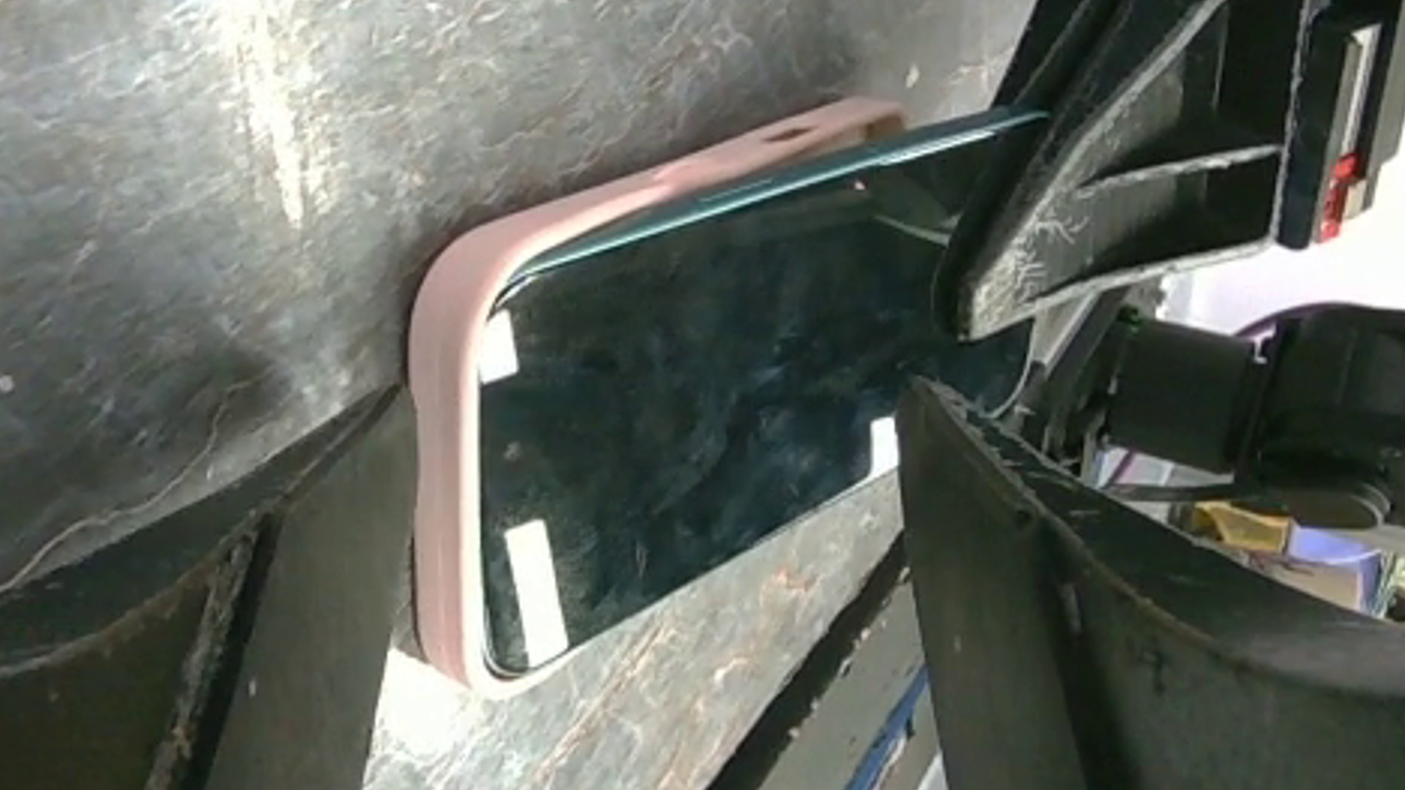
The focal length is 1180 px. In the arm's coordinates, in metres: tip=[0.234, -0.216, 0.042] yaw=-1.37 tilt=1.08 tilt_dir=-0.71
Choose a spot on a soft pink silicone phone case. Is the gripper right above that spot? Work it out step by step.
Soft pink silicone phone case: at (466, 277)
Going straight down, the gripper lands at: (501, 369)
Error right in the picture ≈ -0.002 m
Error up in the picture ≈ 0.014 m
Picture right, in the arm's axes = (cos(yaw), sin(yaw)) = (cos(-1.37), sin(-1.37)) = (0.199, -0.980)
Picture up, in the arm's axes = (-sin(yaw), cos(yaw)) = (0.980, 0.199)
Move = error right × picture right + error up × picture up = -0.002 × (0.199, -0.980) + 0.014 × (0.980, 0.199) = (0.013, 0.005) m
Goal = tip + move = (0.234, -0.216) + (0.013, 0.005) = (0.247, -0.211) m
Length of the move = √(0.013² + 0.005²) = 0.014 m
Lined up (within 0.02 m)? 0.014 < 0.02, so yes
